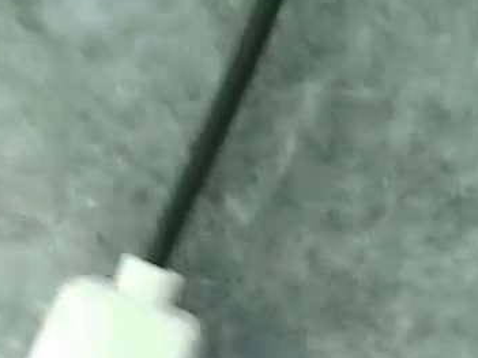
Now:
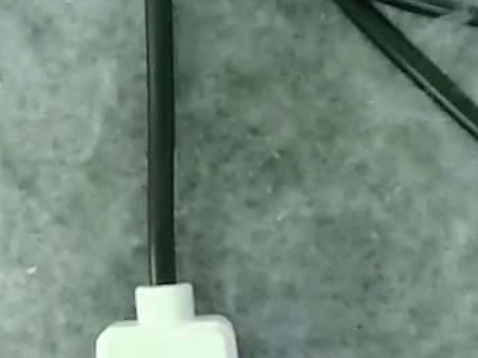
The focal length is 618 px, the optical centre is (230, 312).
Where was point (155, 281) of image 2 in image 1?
moved
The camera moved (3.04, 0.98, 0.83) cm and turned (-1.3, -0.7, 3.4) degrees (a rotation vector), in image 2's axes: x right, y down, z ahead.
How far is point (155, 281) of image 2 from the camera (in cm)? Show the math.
In image 1: it moved, so can't triangulate
Depth by eye ≈ 11.2 cm
